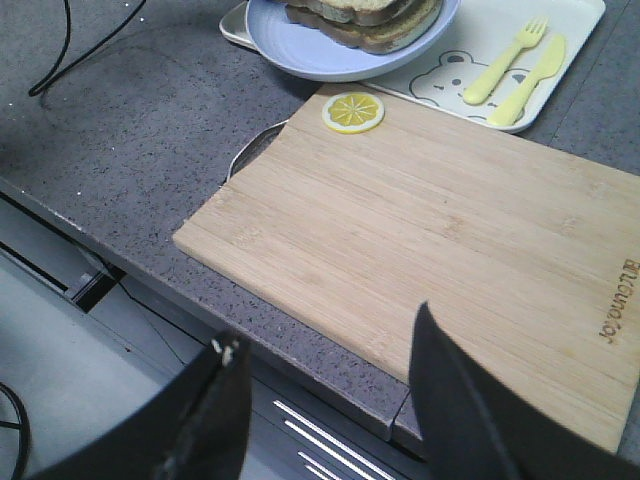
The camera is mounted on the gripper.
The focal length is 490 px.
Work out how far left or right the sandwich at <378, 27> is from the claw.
5.5 centimeters to the right

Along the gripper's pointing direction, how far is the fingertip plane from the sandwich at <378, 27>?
Around 43.3 centimeters

